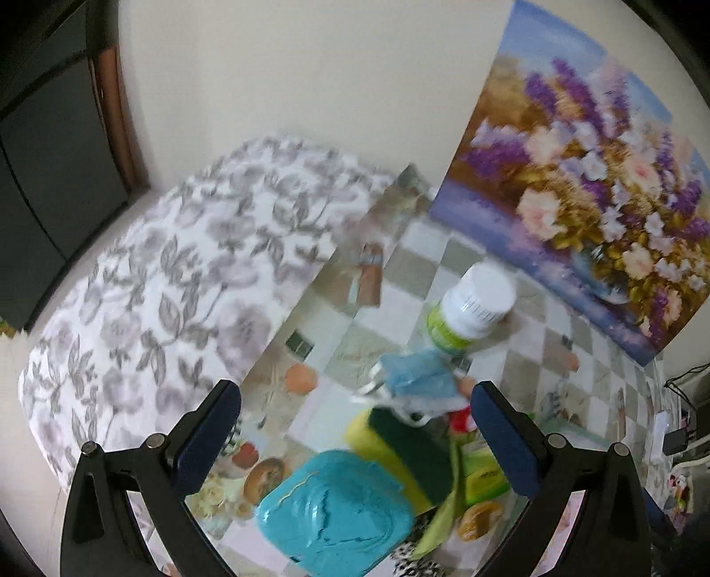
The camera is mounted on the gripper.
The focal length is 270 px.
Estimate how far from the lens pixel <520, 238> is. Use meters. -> 0.340 meters
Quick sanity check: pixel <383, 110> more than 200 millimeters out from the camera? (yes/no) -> yes
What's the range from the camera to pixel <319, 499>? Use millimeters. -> 124 millimeters
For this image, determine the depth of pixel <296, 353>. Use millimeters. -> 248 millimeters
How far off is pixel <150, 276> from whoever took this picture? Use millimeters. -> 270 millimeters
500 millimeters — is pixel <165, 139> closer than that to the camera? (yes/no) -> no
